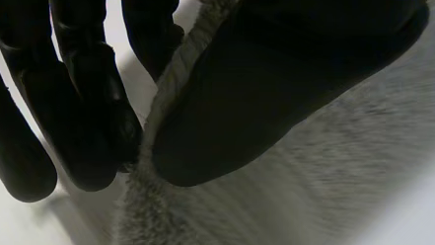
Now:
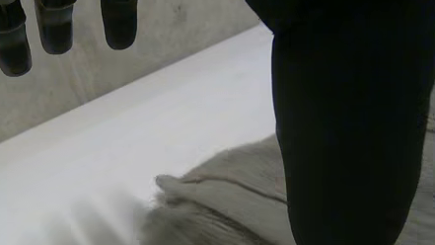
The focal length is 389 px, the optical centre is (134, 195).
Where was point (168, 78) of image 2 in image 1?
out of view
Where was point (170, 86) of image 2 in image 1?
out of view
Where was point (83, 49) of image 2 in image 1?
out of view
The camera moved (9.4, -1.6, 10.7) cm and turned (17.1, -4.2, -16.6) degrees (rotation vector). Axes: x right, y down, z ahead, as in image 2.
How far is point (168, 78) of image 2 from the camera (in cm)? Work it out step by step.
In image 1: out of view, so can't triangulate
Estimated depth ≈ 58.8 cm
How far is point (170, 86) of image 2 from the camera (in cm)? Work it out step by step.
In image 1: out of view, so can't triangulate
Estimated depth ≈ 53.8 cm
